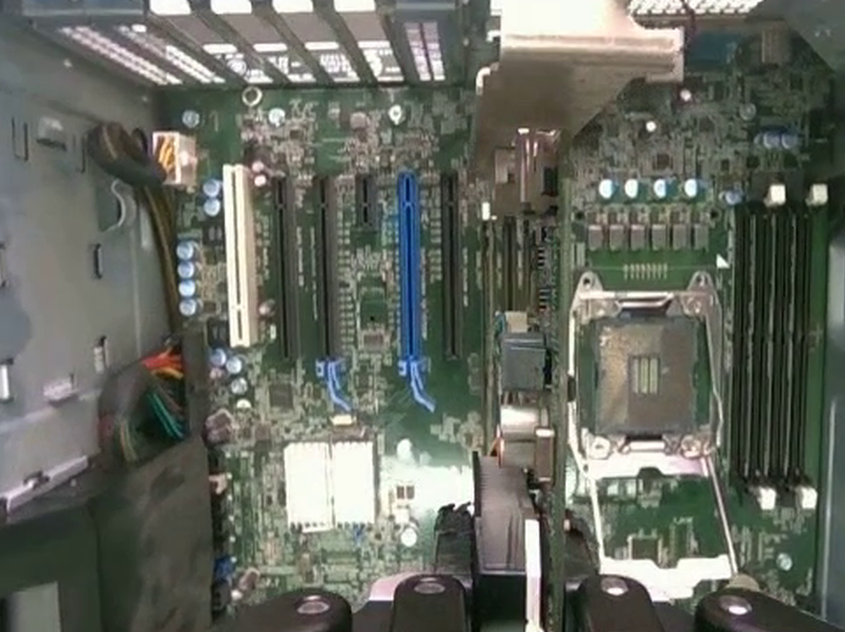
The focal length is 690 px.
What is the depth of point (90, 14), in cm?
22.6
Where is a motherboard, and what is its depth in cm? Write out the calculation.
Position in the image: (403, 329)
Edges: (206, 323), (823, 323)
Size in pixels = 823 - 206 = 617 px
Physical size ≈ 30.6 cm
Distance from the camera = focal length · physical size / size in pixels = 690 · 30.6 / 617 = 34.2 cm
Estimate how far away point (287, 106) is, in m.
0.335
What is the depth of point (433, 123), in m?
0.335
